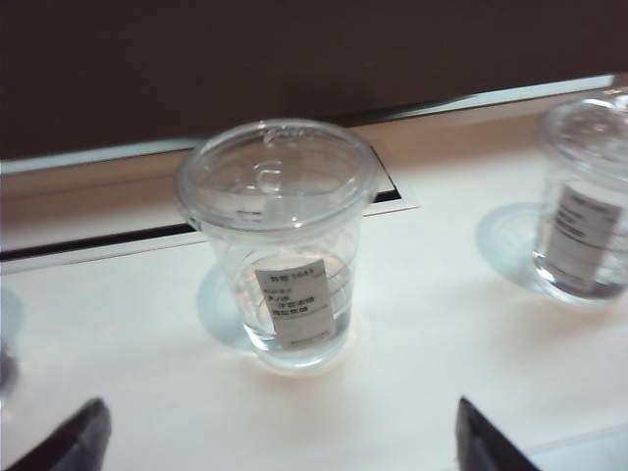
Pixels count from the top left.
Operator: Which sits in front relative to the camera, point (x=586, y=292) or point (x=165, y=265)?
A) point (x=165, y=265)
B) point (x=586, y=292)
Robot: B
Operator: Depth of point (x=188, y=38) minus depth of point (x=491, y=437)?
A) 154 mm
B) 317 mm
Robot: B
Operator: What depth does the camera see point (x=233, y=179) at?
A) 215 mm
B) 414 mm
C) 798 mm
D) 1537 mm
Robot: A
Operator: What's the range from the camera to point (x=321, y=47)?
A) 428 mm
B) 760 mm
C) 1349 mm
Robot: A
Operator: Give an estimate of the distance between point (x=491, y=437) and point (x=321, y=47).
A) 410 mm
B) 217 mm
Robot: A
